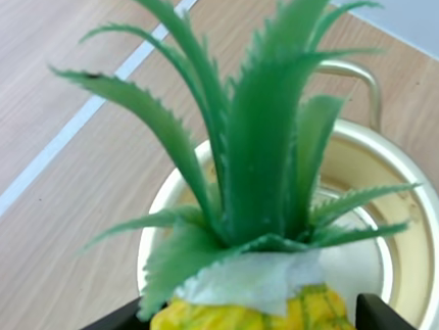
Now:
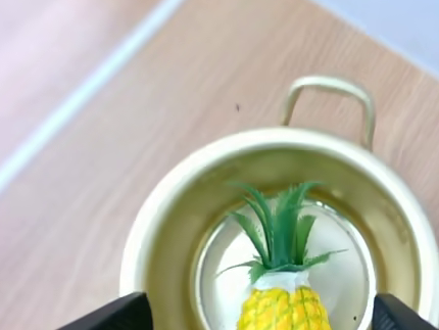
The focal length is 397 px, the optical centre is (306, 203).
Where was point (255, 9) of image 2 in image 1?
[263, 7]
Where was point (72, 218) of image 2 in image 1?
[93, 213]
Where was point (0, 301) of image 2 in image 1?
[27, 295]
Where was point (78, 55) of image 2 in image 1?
[96, 60]
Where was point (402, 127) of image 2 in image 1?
[412, 113]
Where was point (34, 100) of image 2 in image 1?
[55, 104]
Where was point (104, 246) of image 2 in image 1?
[123, 239]
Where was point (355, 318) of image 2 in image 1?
hidden
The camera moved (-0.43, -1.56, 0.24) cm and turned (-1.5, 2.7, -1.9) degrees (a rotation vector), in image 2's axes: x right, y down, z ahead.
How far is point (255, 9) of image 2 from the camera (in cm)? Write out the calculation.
Same point in image 1: (263, 7)
Lens distortion: small
Corrected for the turn = (263, 7) rotated by (1.5, -2.7, 1.9) degrees = (250, -9)
Disparity in y = -9 - 9 = -18 px
Pixels from centre = -9 - 203 = -212 px
Depth = (focal length * move down - pixels from centre * move ahead) / disparity = (397 * (-1.56) - (-212) * 0.24) / (-18) = (-619.32 - (-50.88)) / (-18) = -568.44 / (-18) = 31.6 cm
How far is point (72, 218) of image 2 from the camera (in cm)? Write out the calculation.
Same point in image 1: (93, 213)
Lens distortion: small
Corrected for the turn = (93, 213) rotated by (1.5, -2.7, 1.9) degrees = (68, 195)
Disparity in y = 195 - 218 = -23 px
Pixels from centre = 195 - 203 = -8 px
Depth = (focal length * move down - pixels from centre * move ahead) / disparity = (397 * (-1.56) - (-8) * 0.24) / (-23) = (-619.32 - (-1.92)) / (-23) = -617.4 / (-23) = 26.8 cm
